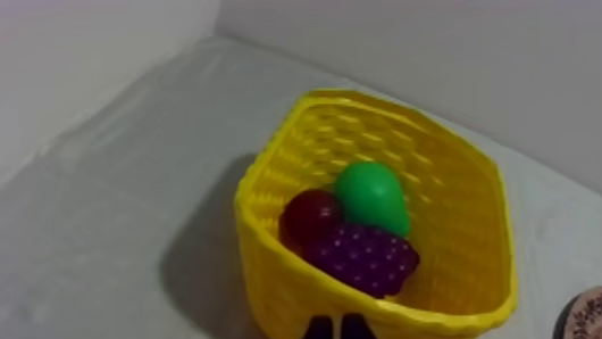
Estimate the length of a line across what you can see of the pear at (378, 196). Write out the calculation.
Physical span ≈ 6.3 cm
Edge pixels: (335, 183), (406, 205)
Span in pixels = sqrt((406 - 335)^2 + (205 - 183)^2) = 74 px
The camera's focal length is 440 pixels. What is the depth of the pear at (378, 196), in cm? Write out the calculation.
Depth = focal length * physical span / span in pixels = 440 * 6.3 / 74 = 37.5 cm
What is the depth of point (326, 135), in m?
0.378
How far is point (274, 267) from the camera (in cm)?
22.3
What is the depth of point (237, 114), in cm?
49.6
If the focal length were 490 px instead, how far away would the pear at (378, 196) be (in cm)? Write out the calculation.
Depth = focal length * physical span / span in pixels = 490 * 6.3 / 74 = 41.7 cm
